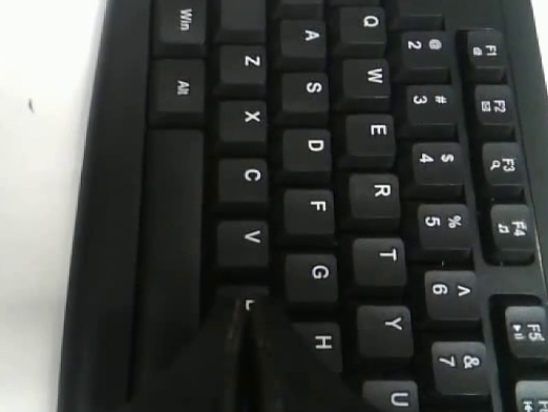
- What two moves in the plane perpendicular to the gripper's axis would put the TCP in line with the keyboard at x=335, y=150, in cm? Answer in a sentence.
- The sideways and vertical offset from the gripper's axis to the keyboard at x=335, y=150 is 2.8 centimetres to the right and 3.8 centimetres up.
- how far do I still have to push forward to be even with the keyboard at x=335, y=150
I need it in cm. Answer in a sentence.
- The approach depth from the fingertips to the keyboard at x=335, y=150 is about 5.2 centimetres.
